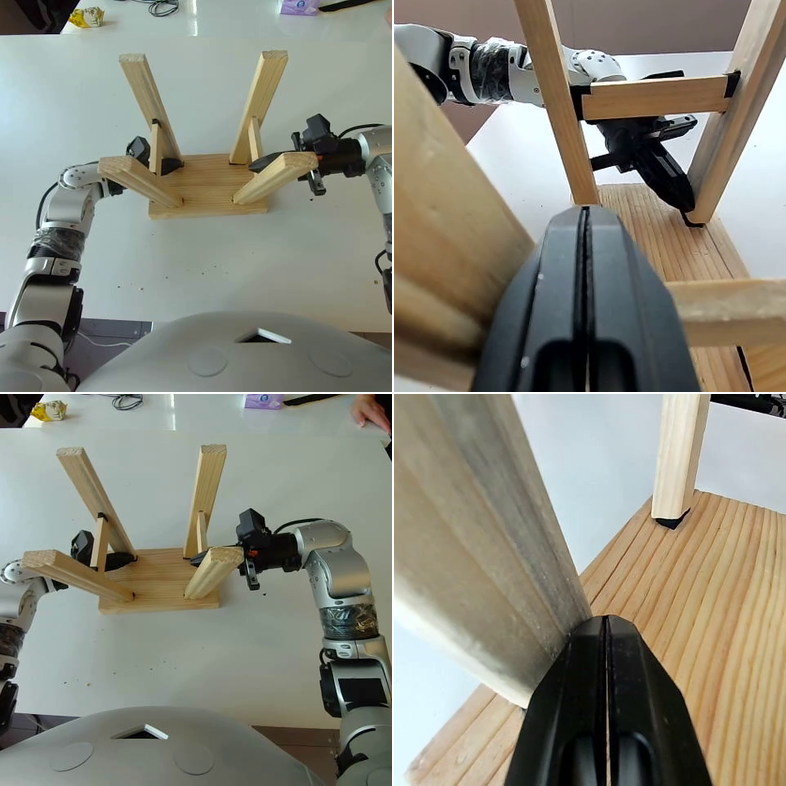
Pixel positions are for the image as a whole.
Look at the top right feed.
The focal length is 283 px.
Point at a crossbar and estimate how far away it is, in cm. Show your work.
Pixel: (654, 98)
Edges: (581, 103), (727, 92)
Apparent size = sqrt((727 - 581)^2 + (103 - 92)^2) = 146 px
Actual size: about 10.4 cm
Distance from the camera = focal length * actual size / apparent size = 283 * 10.4 / 146 = 20.2 cm
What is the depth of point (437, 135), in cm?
7.3
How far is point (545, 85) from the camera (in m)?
0.195
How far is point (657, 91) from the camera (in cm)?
20.3
